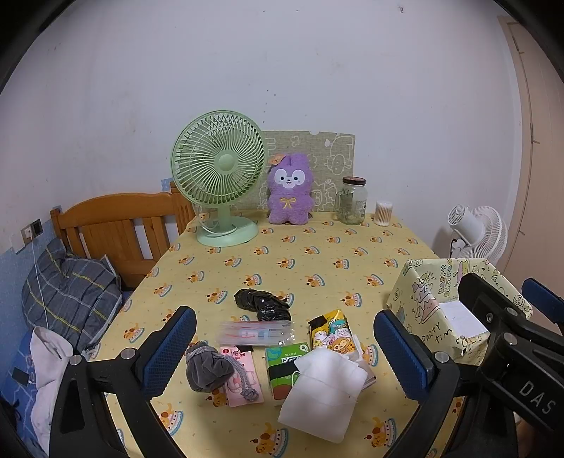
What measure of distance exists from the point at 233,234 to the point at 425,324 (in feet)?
1.554

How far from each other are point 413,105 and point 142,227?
3.727ft

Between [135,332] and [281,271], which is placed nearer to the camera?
[135,332]

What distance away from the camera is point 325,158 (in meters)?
0.664

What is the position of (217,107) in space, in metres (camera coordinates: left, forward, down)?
(0.216, 0.573, -0.447)

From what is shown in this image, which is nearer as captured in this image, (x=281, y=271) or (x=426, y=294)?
(x=426, y=294)

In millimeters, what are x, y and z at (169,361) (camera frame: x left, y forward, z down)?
(47, 70, 47)

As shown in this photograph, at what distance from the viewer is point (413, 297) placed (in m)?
0.235

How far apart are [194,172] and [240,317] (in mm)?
287

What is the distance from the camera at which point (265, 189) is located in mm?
711

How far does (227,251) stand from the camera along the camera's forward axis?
506 millimetres

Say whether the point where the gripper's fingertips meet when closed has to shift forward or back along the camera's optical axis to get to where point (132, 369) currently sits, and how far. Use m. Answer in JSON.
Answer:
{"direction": "back", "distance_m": 0.078}

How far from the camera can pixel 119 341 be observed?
0.244 metres

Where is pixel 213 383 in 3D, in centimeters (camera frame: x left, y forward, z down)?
(7.8, 19.6, 15.2)

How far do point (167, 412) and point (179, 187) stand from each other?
0.399m

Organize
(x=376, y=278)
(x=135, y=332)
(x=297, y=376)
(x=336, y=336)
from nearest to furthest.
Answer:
(x=297, y=376) < (x=336, y=336) < (x=135, y=332) < (x=376, y=278)

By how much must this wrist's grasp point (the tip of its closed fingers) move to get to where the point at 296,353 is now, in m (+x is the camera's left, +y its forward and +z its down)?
(-0.014, 0.103, 0.092)

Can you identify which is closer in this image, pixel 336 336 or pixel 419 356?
pixel 419 356

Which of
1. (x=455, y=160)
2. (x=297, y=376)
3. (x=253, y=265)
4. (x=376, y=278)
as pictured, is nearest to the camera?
(x=297, y=376)

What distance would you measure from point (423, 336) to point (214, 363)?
242mm

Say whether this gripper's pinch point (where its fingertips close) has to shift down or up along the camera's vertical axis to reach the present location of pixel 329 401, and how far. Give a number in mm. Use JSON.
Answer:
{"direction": "down", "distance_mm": 112}

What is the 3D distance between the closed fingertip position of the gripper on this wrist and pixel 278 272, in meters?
0.298

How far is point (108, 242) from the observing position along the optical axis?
29.14 inches

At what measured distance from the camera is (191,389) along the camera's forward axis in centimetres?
20.2

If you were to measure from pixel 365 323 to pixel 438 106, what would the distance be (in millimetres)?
840

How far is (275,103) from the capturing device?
576 millimetres

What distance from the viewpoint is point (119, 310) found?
0.657 m
